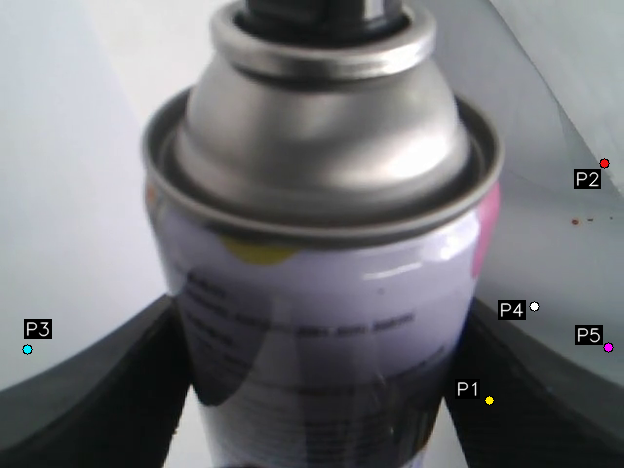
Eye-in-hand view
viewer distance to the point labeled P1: 4in
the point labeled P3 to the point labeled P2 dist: 29in
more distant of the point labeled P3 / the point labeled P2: the point labeled P2
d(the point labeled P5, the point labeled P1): 34in
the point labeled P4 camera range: 34in
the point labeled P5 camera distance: 32in
